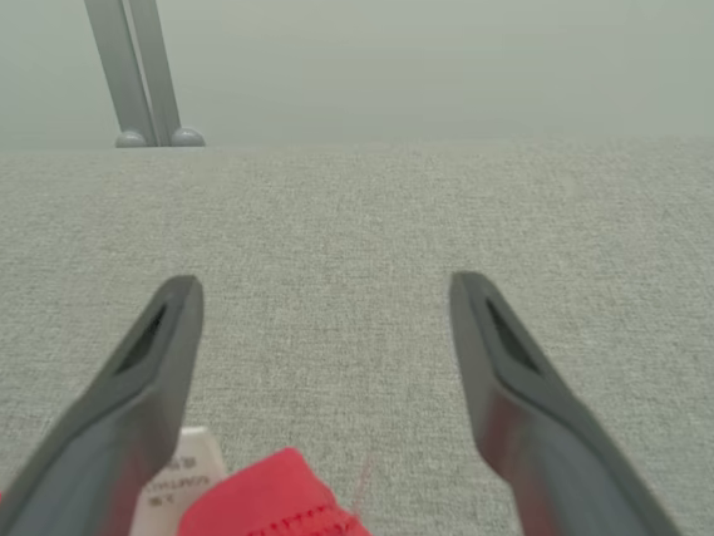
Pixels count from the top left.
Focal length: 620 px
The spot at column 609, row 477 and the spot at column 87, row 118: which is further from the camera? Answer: The spot at column 87, row 118.
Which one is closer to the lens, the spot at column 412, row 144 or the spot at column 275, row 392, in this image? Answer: The spot at column 275, row 392.
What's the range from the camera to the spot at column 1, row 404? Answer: 22.5 centimetres.
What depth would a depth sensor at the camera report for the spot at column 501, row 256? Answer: 30.0 centimetres.
